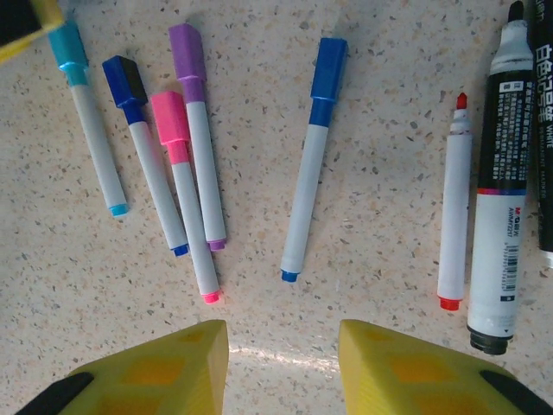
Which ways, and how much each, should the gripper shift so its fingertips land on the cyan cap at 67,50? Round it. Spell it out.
eleven centimetres to the left / seven centimetres up / thirteen centimetres forward

